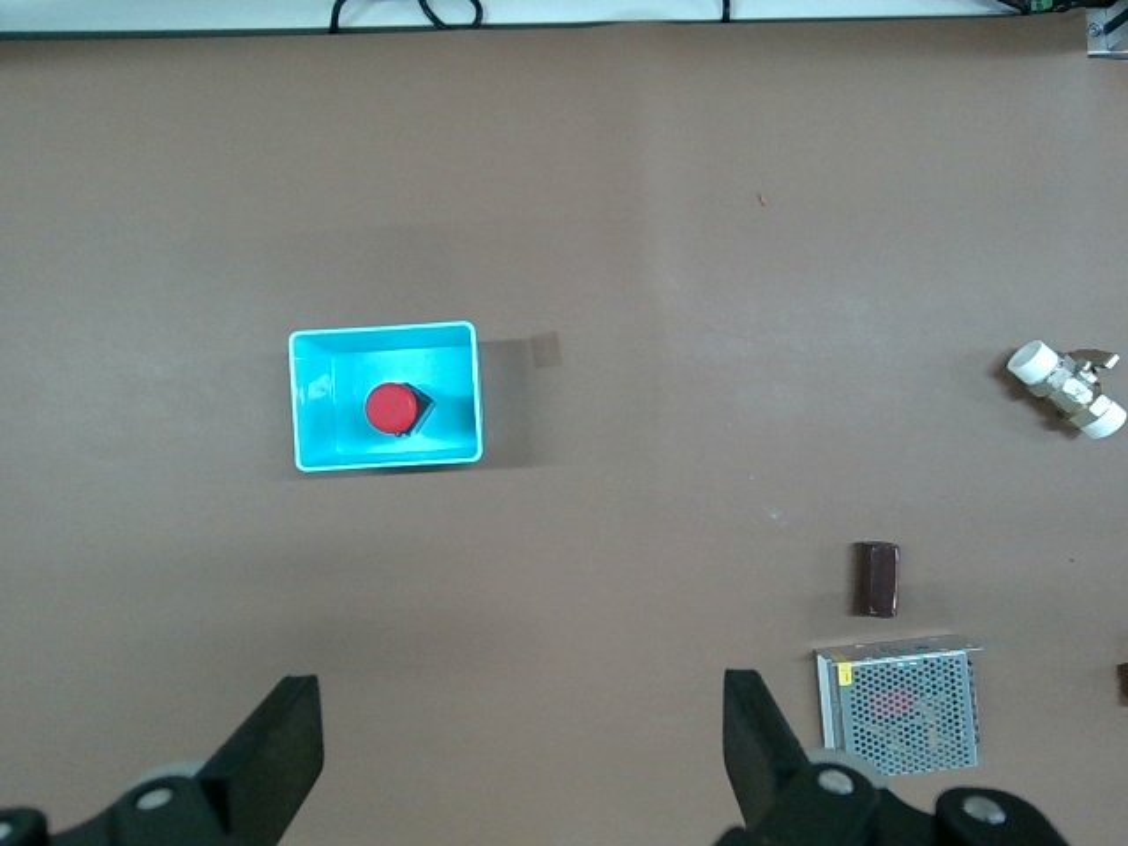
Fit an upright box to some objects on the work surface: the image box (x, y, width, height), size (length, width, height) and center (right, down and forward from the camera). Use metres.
dark brown block: [855, 541, 46, 78], [0.063, 0.028, 0.021], [0.271, 0.134, 0.586] m

